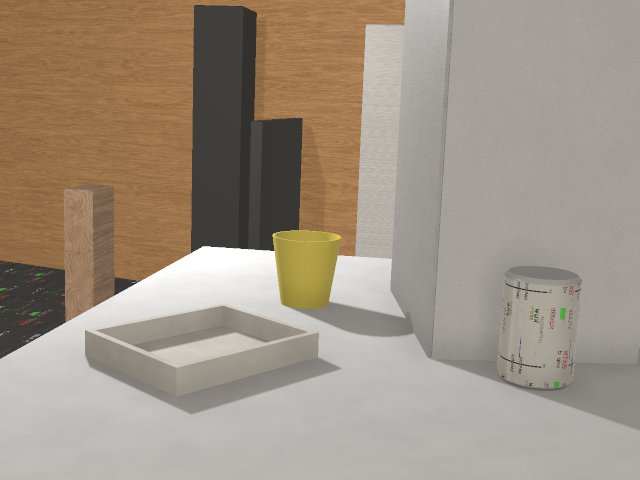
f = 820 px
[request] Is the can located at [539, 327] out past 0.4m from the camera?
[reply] yes
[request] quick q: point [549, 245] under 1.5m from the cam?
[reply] yes
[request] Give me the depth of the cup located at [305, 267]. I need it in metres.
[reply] 1.058m
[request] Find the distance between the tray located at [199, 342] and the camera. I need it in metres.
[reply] 0.902m
